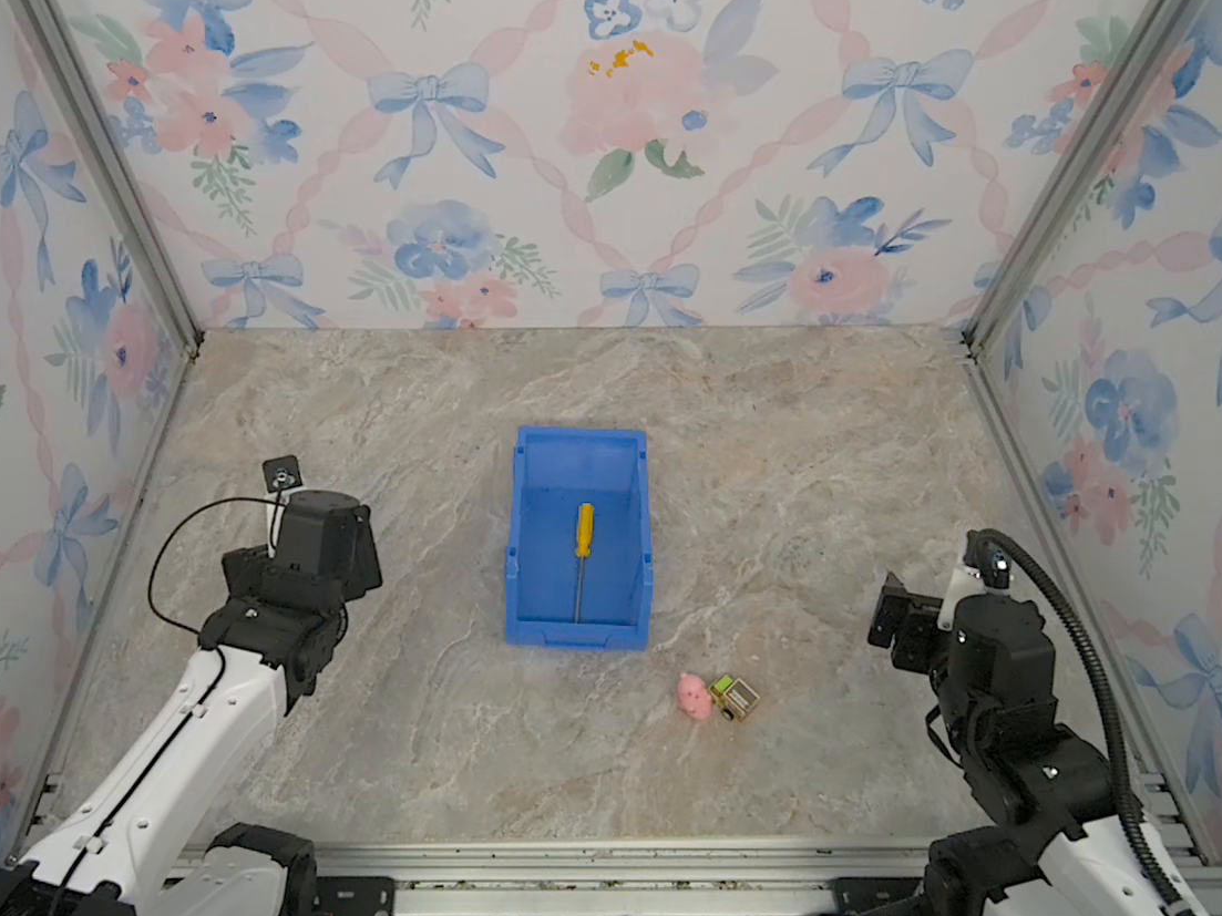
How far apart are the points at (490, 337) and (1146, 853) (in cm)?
92.9
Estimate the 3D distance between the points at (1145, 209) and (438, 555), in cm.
90.0
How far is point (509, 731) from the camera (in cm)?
86.8
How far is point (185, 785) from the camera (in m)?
0.480
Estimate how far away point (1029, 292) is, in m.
1.148
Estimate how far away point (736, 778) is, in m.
0.841
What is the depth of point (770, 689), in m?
0.897
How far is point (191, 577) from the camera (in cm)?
98.1
